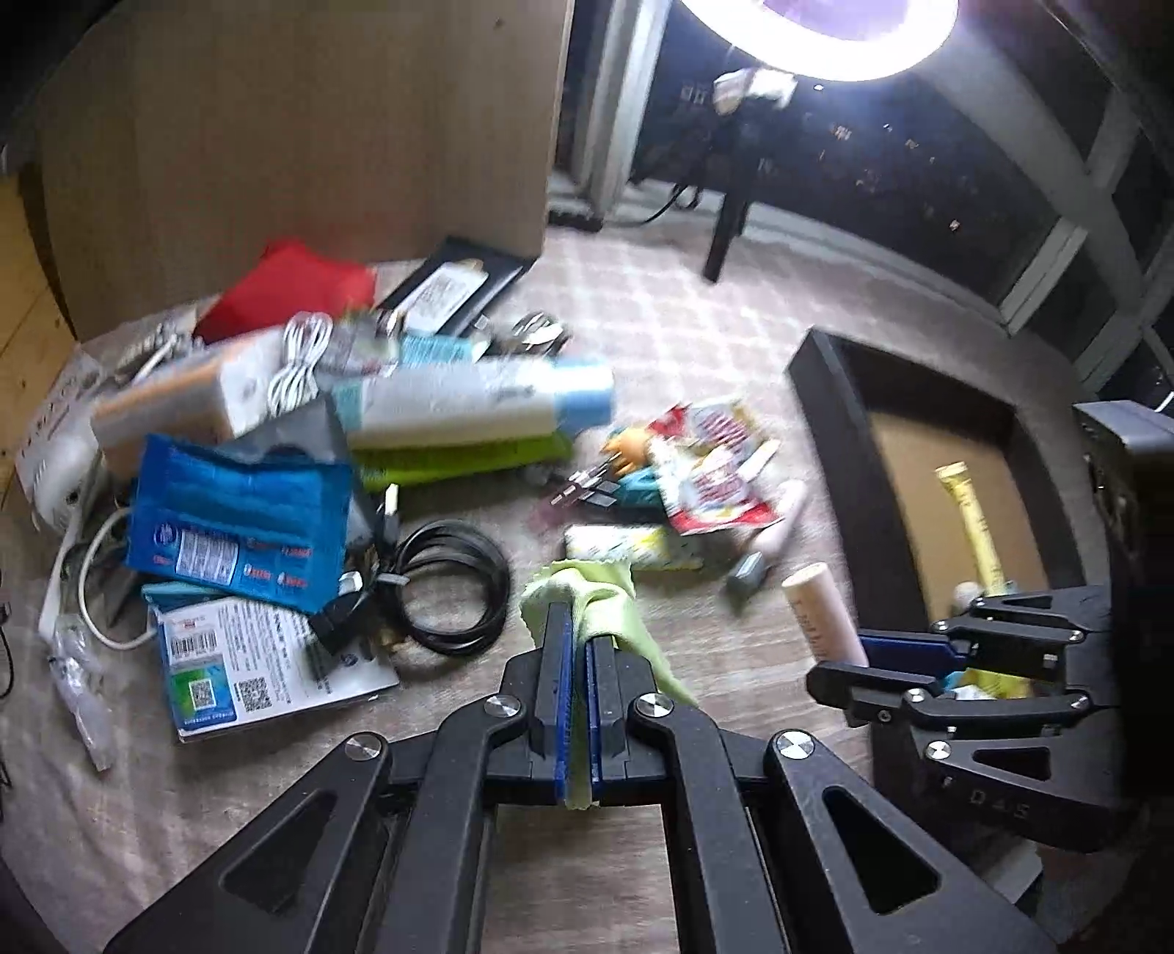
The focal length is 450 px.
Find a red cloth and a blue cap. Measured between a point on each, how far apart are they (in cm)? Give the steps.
Red cloth: pixel (291, 279), depth: about 22.6 cm
Blue cap: pixel (585, 385), depth: about 20.6 cm
Gap across the image: about 21.3 cm
Depth gap = 22.6 - 20.6 = 2.0 cm
Distance = sqrt(gap across the image^2 + depth gap^2) = sqrt(21.3^2 + 2.0^2) = 21.4 cm
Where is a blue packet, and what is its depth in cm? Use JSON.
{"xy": [263, 528], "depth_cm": 15.9}
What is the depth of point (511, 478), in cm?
22.1
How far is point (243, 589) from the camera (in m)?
0.150
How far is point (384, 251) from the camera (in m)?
0.295
